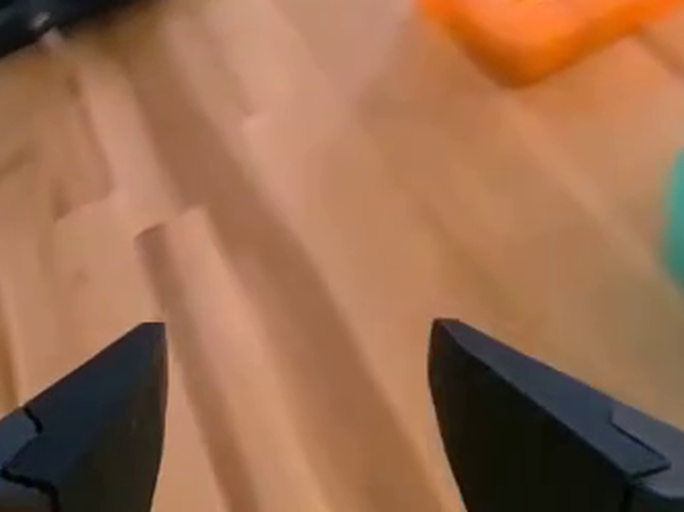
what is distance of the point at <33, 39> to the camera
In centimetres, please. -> 49.2 centimetres
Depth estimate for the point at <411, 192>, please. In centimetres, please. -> 37.8 centimetres
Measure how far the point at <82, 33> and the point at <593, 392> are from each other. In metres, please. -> 0.506 metres
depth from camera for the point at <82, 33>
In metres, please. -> 0.491 metres
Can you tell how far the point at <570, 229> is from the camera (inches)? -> 14.0 inches
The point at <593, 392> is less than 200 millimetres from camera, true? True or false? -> True
